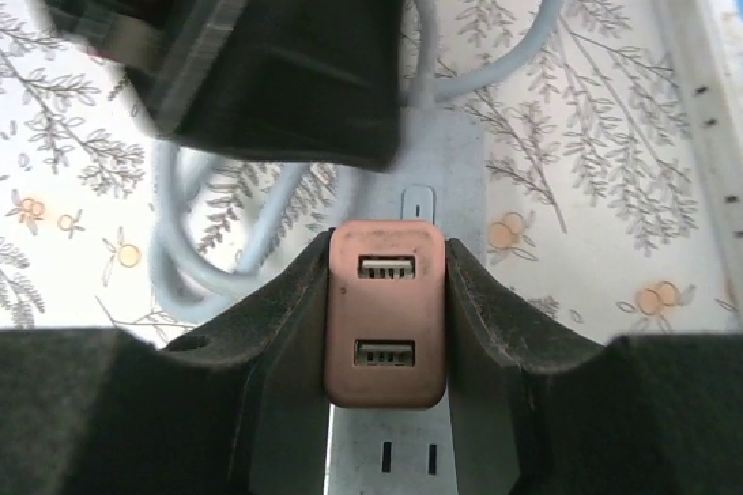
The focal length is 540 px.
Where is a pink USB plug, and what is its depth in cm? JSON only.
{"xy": [385, 325], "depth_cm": 11.2}
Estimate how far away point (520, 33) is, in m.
0.221
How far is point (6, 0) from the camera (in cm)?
21.9
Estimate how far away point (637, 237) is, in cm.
20.6
